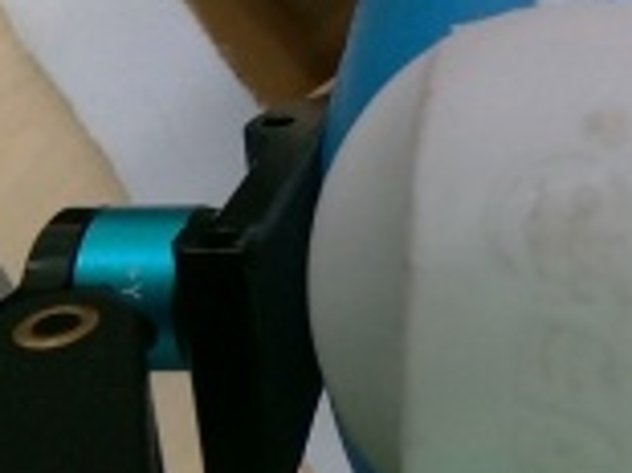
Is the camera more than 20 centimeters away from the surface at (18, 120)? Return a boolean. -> true
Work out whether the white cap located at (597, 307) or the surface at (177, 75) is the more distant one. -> Of the white cap located at (597, 307) and the surface at (177, 75), the more remote from the camera is the surface at (177, 75).
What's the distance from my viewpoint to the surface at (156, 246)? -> From the lens, the surface at (156, 246) is about 8.8 centimeters away.
